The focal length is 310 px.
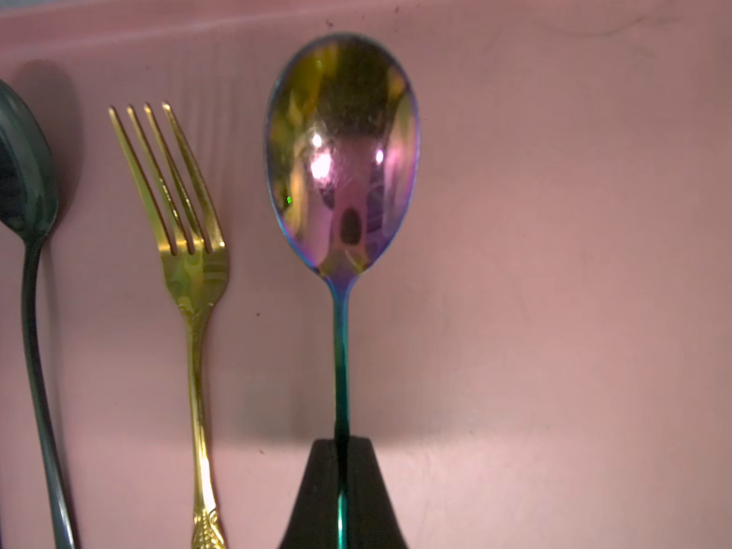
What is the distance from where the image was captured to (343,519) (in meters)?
0.07

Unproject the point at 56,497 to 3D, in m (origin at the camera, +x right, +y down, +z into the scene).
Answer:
(-0.129, 0.087, 0.117)

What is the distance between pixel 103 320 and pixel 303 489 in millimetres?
109

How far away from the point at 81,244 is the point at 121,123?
49mm

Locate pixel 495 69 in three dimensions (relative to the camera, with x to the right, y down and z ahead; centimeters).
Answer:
(4.9, -7.3, 12.2)

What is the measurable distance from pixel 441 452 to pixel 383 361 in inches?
1.59

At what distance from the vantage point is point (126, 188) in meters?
0.12

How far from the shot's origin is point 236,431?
0.396 feet

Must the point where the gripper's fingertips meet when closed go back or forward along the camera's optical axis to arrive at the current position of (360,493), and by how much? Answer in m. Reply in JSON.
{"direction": "back", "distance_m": 0.025}

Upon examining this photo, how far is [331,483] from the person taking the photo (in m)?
0.07

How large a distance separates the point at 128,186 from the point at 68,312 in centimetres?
5.5

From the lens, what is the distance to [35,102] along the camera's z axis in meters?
0.12

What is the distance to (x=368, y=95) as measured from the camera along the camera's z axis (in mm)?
86

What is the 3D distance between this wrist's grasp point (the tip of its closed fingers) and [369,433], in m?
0.03

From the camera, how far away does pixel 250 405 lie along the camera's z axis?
0.396ft

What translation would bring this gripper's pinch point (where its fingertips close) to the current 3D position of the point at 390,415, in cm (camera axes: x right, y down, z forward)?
(1.7, 0.1, 2.8)

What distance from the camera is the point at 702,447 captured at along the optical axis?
126mm

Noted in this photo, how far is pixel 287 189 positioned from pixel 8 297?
0.441 ft

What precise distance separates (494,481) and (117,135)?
19.9 cm

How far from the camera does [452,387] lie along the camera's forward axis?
0.12 m

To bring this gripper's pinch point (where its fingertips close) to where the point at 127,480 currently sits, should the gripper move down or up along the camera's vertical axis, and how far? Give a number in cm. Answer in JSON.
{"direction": "down", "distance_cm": 2.9}

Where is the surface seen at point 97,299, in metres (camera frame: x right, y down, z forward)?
(-0.112, 0.010, 0.119)
